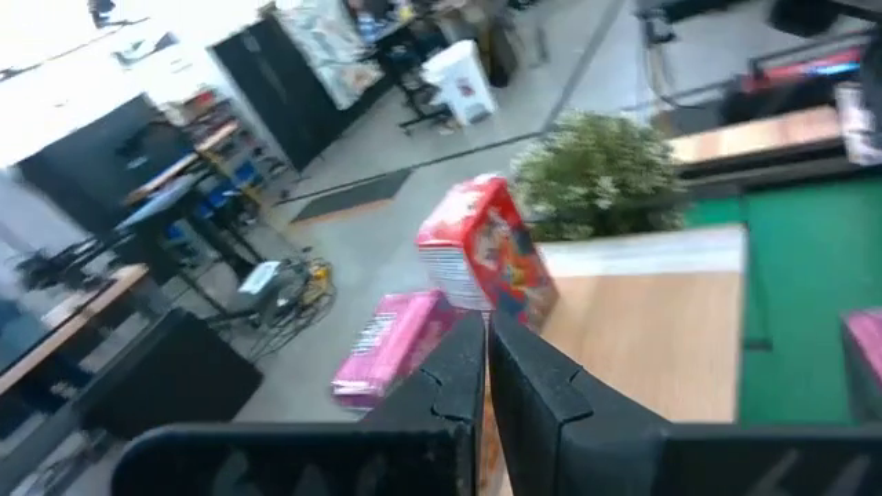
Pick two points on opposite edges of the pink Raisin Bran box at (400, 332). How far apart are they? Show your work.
Real span ≈ 7.6 cm
Opposite edges: (341, 402), (436, 290)
Span in the image = √((436 − 341)² + (402 − 290)²) = 147 px
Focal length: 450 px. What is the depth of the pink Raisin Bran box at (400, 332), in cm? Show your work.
Depth = focal length × real span / span in the image = 450 × 7.6 / 147 = 23.3 cm
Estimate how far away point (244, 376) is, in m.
2.24
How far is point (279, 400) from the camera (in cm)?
211.5
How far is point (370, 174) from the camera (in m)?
4.01
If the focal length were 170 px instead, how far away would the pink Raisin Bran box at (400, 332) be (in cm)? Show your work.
Depth = focal length × real span / span in the image = 170 × 7.6 / 147 = 8.8 cm
